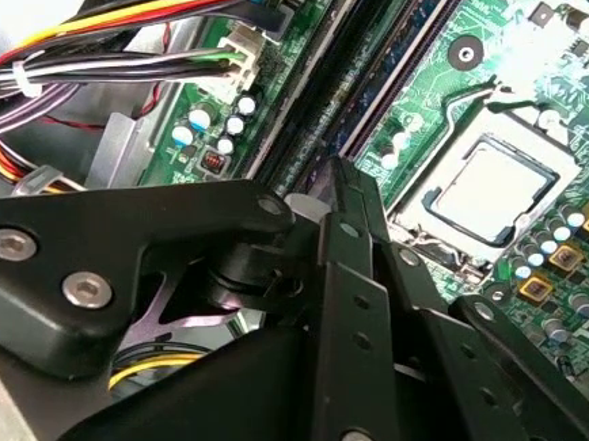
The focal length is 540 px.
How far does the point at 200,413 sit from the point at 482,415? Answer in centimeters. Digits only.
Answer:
4.2
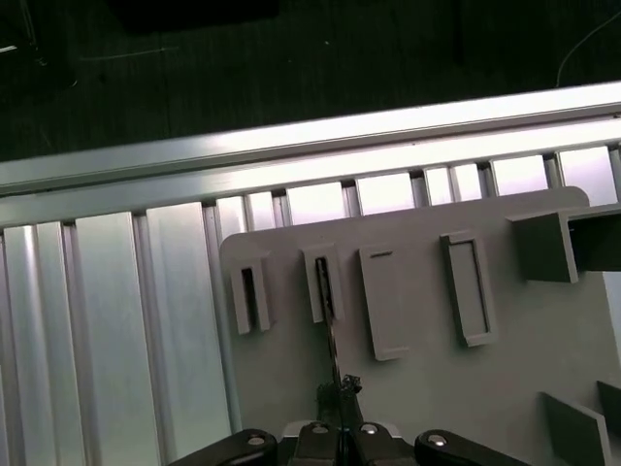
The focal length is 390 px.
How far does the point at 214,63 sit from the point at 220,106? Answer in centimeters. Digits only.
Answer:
12.3
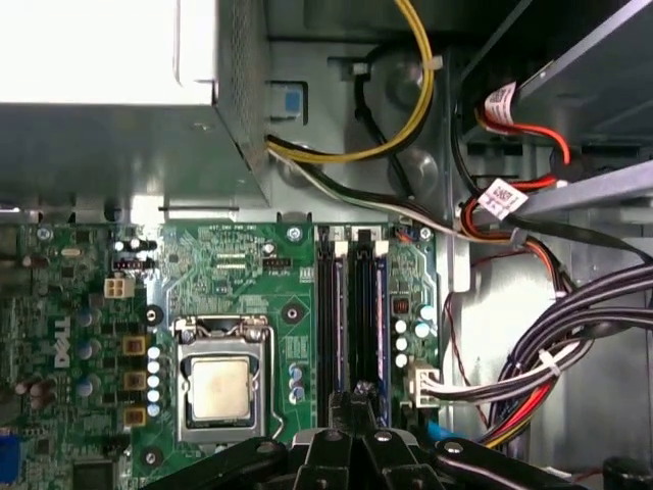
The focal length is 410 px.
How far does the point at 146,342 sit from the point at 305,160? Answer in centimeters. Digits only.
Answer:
12.5
